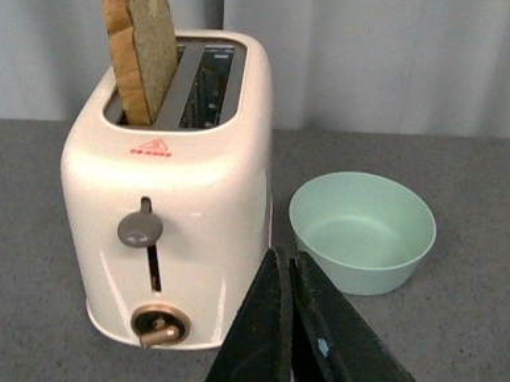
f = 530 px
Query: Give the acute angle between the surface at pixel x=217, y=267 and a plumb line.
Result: 1 deg
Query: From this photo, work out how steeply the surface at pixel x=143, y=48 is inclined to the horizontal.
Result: 84 deg
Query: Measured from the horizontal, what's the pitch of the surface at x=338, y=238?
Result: 5 deg
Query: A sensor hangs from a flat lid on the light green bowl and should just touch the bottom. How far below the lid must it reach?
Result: 4.4 cm
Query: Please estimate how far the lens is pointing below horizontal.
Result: 36 deg
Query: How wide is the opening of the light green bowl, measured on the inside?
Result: 11.8 cm
